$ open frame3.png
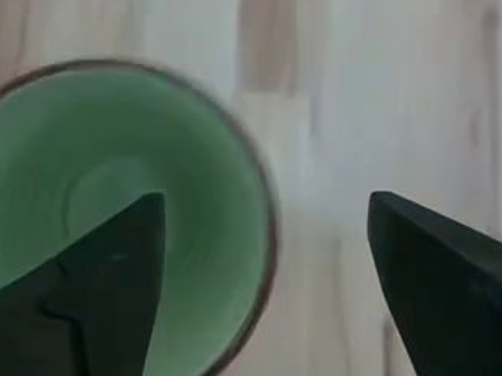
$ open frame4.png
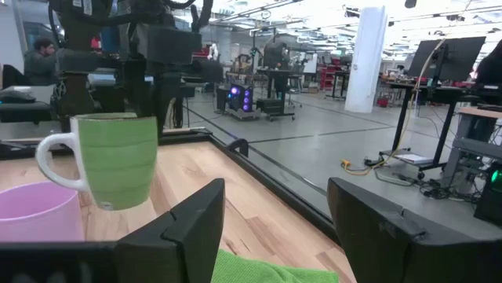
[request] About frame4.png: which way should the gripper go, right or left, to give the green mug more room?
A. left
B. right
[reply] B.
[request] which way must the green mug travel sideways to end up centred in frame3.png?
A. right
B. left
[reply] A.
